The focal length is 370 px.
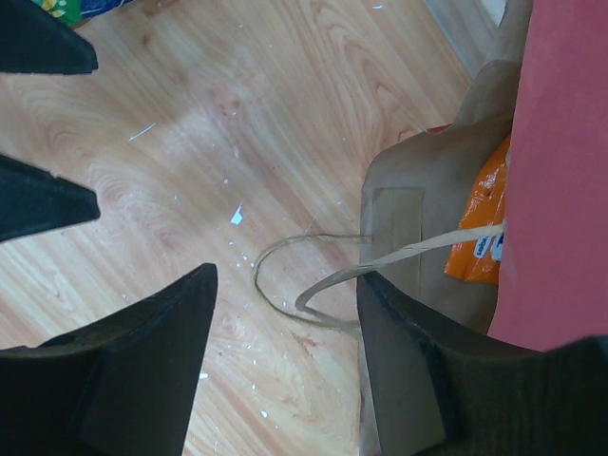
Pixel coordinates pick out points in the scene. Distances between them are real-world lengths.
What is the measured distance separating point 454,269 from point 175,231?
0.729 feet

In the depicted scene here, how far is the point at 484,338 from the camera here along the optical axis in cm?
7.6

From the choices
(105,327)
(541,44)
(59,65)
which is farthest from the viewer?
(59,65)

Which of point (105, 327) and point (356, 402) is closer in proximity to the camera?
point (105, 327)

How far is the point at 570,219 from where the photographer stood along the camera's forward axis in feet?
0.503

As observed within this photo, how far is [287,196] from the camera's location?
0.287m

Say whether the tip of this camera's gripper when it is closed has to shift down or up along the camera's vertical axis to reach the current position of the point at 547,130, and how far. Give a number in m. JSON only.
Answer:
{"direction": "up", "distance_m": 0.057}

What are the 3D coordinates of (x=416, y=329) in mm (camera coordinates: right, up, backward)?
(26, -23, -82)

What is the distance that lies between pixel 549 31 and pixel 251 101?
19.1cm

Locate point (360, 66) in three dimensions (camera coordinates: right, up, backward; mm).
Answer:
(45, 120, -280)

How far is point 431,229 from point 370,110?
0.106 meters

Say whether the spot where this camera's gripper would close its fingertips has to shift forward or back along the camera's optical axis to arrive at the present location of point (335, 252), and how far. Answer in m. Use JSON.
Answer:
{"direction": "forward", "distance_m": 0.147}

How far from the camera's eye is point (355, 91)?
11.09 inches

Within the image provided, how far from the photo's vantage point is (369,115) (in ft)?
0.935

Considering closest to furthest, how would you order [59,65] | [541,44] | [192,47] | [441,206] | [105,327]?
[105,327]
[541,44]
[59,65]
[192,47]
[441,206]

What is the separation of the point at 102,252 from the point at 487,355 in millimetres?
285

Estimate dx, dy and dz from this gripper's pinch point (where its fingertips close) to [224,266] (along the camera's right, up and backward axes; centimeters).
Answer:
(-5.3, -1.3, -14.0)

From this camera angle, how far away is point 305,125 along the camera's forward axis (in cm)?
28.2

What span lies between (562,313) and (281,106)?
0.712 ft

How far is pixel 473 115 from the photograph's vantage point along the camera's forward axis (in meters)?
0.199

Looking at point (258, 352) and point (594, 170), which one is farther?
point (258, 352)

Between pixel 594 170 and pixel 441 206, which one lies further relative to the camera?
pixel 441 206

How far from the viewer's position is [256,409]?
30.6 centimetres

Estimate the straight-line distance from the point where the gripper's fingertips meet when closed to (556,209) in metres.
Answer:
0.115

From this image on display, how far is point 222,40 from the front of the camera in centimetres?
26.9

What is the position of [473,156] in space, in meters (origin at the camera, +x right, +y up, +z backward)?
(0.137, 0.055, -0.293)

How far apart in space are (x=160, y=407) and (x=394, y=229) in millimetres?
238
